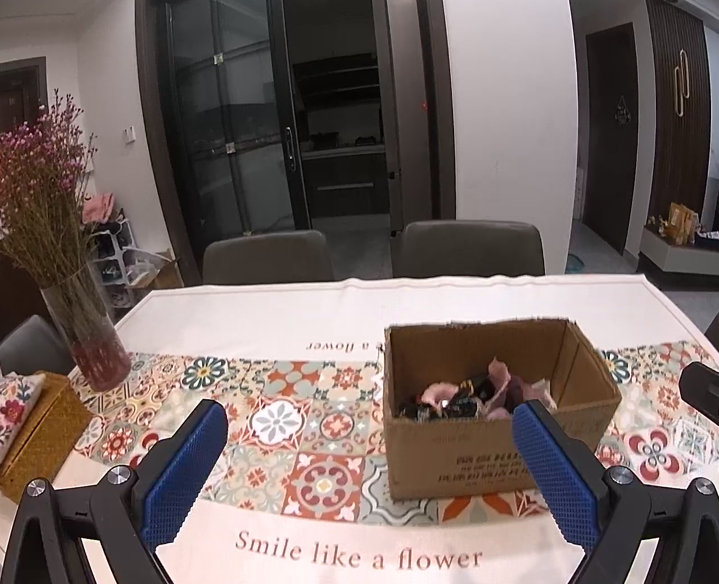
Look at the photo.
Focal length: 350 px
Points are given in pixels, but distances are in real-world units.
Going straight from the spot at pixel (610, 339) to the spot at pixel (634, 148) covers 273 centimeters.
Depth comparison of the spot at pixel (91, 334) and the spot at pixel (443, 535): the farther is the spot at pixel (91, 334).
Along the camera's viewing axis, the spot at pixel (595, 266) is 234 centimeters out.
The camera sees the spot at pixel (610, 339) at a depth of 54 centimeters.
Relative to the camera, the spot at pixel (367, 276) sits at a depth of 247 centimeters.
